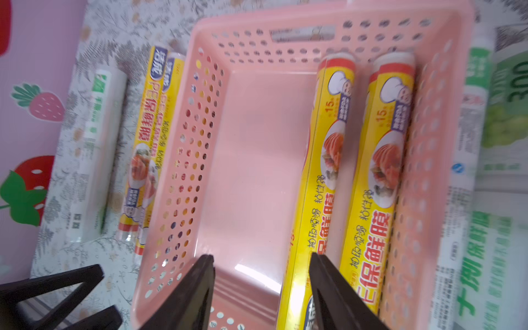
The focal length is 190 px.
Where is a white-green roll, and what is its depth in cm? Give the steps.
Pixel: (91, 156)
Opposite edges: (80, 243), (112, 58)
Size in pixels = √((112 - 80)² + (243 - 58)²) = 188 px
Physical size ≈ 35.7 cm
Depth = focal length · physical size / size in pixels = 190 · 35.7 / 188 = 36.1 cm
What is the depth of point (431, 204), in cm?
13.0
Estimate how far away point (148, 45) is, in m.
0.373
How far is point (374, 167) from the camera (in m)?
0.178
